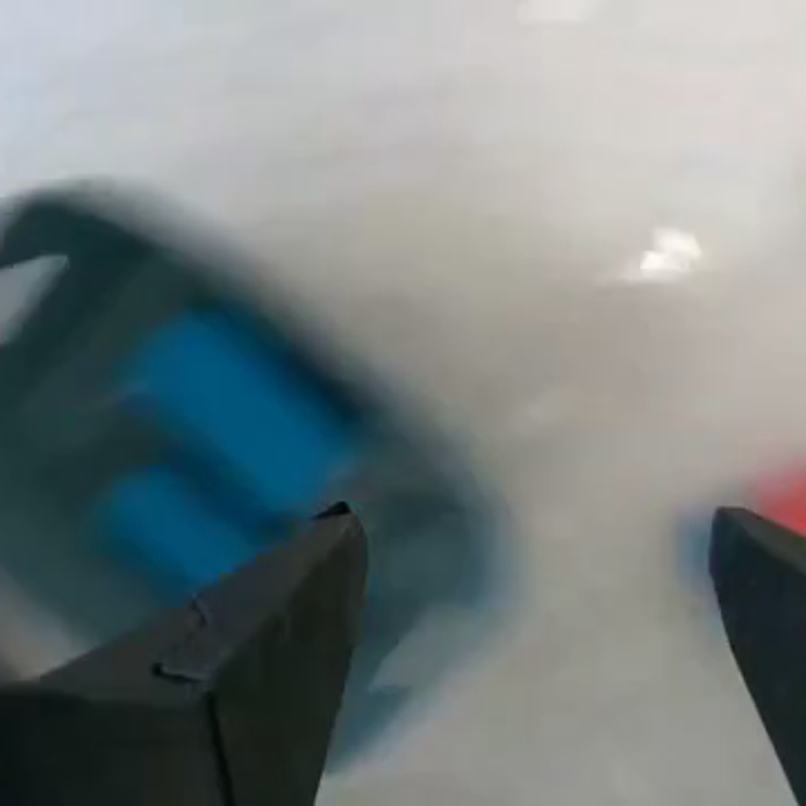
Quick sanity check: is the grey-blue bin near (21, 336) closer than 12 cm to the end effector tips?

Nope.

